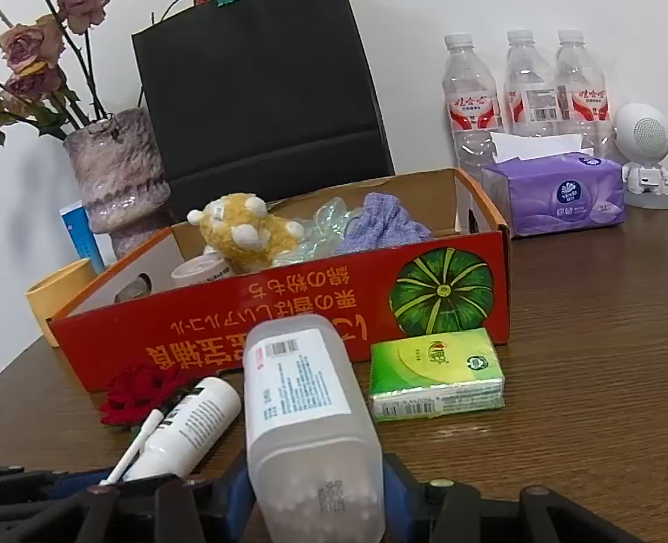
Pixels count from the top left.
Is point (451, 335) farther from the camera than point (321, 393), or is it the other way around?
Point (451, 335).

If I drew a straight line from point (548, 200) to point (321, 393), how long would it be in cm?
Approx. 36.0cm.

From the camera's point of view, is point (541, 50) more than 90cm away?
No.

